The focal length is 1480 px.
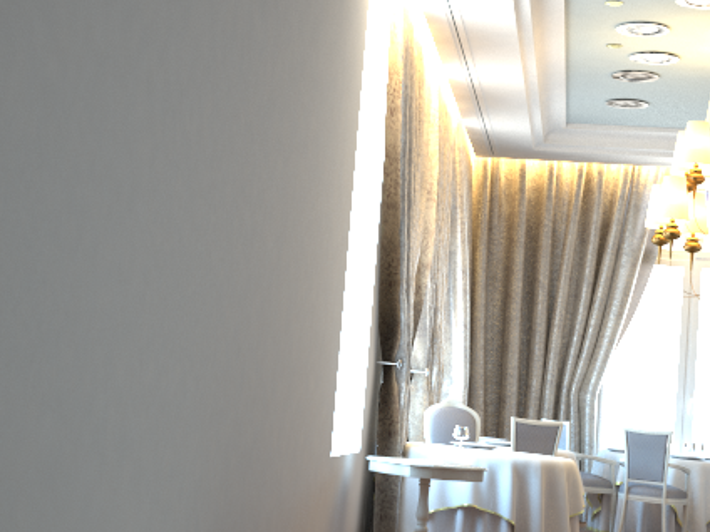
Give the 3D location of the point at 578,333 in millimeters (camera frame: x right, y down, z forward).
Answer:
(2511, 760, 17097)

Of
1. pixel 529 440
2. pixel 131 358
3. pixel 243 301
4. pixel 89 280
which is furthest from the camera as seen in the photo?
pixel 529 440

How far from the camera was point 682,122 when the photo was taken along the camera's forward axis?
15.9m

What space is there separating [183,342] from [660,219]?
7129mm

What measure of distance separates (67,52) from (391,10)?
7.05 meters

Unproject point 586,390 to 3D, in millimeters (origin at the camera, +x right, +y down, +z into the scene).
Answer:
(2576, 1387, 16937)

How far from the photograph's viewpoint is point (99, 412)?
476 centimetres

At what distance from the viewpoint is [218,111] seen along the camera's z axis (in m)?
6.03

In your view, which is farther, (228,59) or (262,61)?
(262,61)

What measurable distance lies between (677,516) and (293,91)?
9.06 meters

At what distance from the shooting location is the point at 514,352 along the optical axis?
17.2 meters

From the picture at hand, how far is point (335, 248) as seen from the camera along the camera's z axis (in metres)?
9.23

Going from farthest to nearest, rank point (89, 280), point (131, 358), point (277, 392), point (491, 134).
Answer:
point (491, 134) → point (277, 392) → point (131, 358) → point (89, 280)

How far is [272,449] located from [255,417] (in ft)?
1.70

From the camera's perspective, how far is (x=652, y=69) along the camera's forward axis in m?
13.6

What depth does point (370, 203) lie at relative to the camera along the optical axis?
11.1 meters

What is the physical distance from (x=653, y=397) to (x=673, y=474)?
861 cm

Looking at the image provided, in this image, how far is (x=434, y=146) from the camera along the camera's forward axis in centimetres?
1332

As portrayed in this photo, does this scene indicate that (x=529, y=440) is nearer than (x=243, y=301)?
No

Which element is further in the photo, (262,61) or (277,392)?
(277,392)

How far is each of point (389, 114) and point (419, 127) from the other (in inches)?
34.7

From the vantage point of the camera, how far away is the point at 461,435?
11.9 metres

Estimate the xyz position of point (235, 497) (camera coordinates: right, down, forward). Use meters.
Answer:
(-0.55, 1.07, 6.88)
